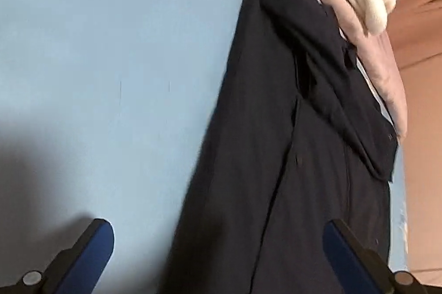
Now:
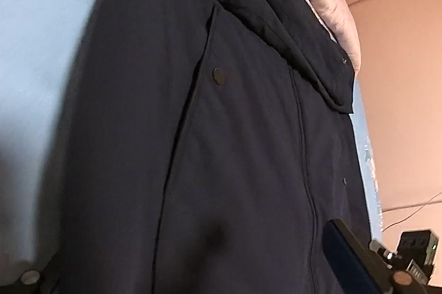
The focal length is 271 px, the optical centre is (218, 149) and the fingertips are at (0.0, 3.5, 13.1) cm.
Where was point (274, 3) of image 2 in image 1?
[338, 92]
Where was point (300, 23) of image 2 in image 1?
[356, 106]
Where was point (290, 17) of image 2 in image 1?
[349, 103]
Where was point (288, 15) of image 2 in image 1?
[348, 101]
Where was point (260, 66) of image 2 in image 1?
[324, 147]
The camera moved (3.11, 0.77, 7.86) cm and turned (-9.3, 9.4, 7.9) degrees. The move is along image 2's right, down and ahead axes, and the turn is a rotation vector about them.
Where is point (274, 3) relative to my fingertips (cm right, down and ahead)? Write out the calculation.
Match in image 1: (338, 92)
Lens distortion: too large to triangulate
Depth by eye ~ 25.9 cm
Right of the camera ~ 6.1 cm
Down from the camera ~ -15.8 cm
From the fingertips = (right, down, depth) - fingertips = (6.1, -15.8, 25.9) - (0.0, 3.5, 13.1) = (6.1, -19.3, 12.8) cm
Between the fingers? no
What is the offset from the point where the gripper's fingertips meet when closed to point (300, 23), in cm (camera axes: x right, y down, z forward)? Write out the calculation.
Match in image 1: (356, 106)
Lens distortion: too large to triangulate
Depth by eye ~ 29.5 cm
Right of the camera ~ 10.1 cm
Down from the camera ~ -15.4 cm
From the fingertips = (right, down, depth) - fingertips = (10.1, -15.4, 29.5) - (0.0, 3.5, 13.1) = (10.1, -18.9, 16.4) cm
Between the fingers? no
